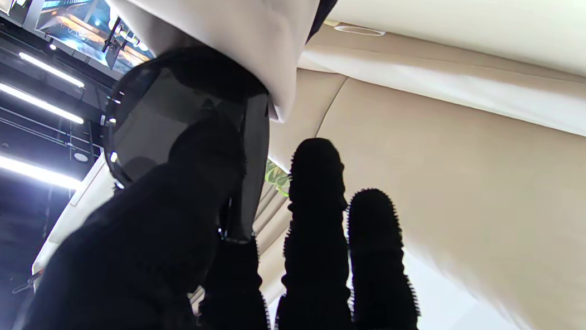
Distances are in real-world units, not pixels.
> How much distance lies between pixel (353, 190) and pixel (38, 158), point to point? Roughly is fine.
4.41 meters
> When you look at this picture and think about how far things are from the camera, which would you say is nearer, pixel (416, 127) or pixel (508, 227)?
Pixel (508, 227)
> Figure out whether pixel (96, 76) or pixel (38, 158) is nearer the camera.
Pixel (38, 158)
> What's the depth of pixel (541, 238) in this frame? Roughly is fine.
0.35 meters
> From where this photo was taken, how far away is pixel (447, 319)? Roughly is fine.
0.36 meters
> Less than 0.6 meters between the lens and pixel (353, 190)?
Yes
